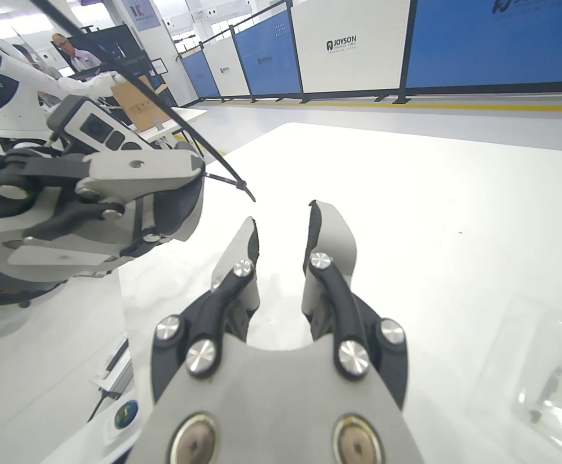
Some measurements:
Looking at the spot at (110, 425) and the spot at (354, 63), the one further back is the spot at (354, 63).
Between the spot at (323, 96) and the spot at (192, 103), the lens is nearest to the spot at (323, 96).
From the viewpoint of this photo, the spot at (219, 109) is 3.7 m away.
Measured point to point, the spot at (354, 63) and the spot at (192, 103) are 4.0 m apart.
